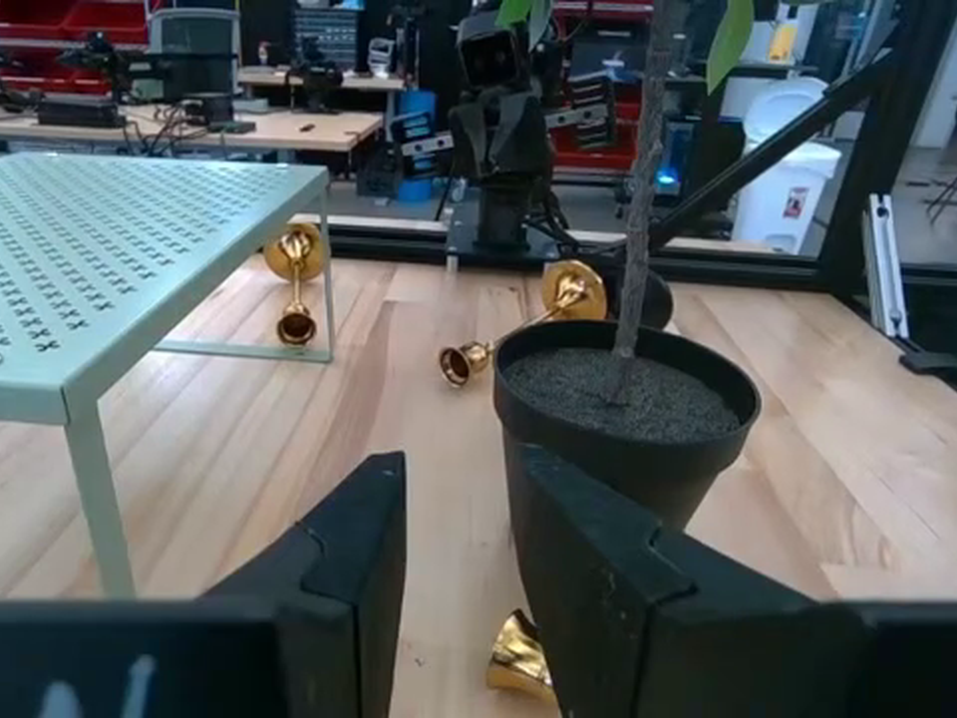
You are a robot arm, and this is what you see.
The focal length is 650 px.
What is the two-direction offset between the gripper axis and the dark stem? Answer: Right 8.4 centimeters and up 3.7 centimeters
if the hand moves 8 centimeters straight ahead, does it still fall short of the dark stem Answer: Yes
